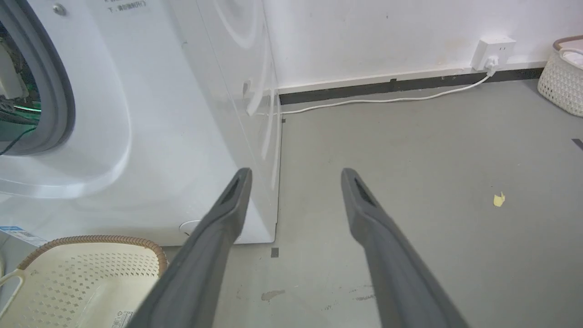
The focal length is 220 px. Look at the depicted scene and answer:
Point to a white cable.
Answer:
(387, 101)

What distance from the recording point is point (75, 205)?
0.358 m

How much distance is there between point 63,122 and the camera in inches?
10.47

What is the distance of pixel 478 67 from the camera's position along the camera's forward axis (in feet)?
2.417

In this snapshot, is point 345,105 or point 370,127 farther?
point 345,105

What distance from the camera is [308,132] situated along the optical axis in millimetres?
705

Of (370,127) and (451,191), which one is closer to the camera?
(451,191)

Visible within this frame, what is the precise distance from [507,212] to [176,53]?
678mm

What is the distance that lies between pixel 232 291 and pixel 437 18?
0.911 m

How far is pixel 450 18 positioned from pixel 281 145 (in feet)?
2.051

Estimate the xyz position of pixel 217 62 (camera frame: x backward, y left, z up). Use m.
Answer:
(-0.241, 0.081, 0.127)

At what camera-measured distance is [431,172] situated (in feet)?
1.847

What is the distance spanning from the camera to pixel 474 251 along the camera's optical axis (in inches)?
17.64

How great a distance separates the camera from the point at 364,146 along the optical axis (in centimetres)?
64.0

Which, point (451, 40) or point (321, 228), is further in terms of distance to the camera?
point (451, 40)

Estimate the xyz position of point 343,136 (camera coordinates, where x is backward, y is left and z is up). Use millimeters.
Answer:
(-671, -154, 128)

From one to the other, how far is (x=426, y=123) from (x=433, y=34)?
28.0cm

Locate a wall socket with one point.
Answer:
(494, 50)

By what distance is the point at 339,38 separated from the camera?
659 mm

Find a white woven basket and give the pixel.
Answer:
(562,87)
